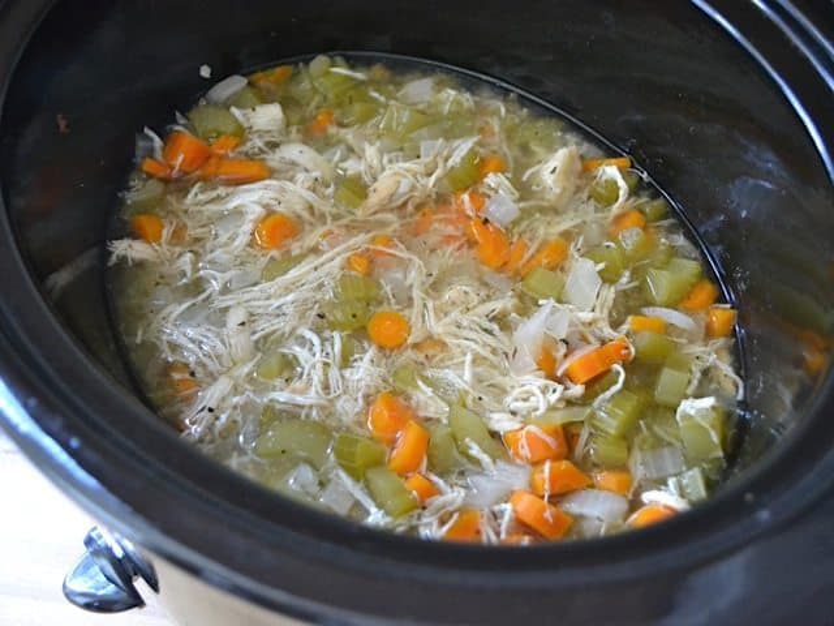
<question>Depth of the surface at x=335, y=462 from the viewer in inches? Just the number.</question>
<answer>21.2</answer>
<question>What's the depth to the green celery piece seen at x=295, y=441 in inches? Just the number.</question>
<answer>21.4</answer>
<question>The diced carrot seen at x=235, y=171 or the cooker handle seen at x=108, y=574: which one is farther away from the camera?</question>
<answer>diced carrot</answer>
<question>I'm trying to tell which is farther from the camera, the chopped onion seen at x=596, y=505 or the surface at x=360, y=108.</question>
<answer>surface at x=360, y=108</answer>
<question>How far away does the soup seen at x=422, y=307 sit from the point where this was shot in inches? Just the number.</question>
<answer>23.0</answer>
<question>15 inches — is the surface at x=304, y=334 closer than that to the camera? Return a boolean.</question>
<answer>false</answer>
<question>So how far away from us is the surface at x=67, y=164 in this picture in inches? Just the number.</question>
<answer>22.8</answer>
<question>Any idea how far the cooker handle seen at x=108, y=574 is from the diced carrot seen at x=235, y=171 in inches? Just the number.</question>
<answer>7.4</answer>
